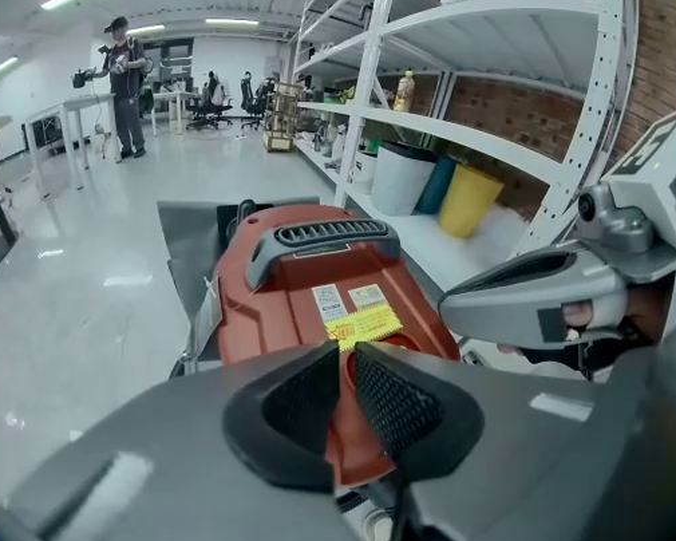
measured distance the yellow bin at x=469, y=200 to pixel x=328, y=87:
229.3 centimeters
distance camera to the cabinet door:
Not in this picture
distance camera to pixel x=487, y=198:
65.3 centimeters
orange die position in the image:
No orange die visible
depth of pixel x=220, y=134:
275.2 centimeters
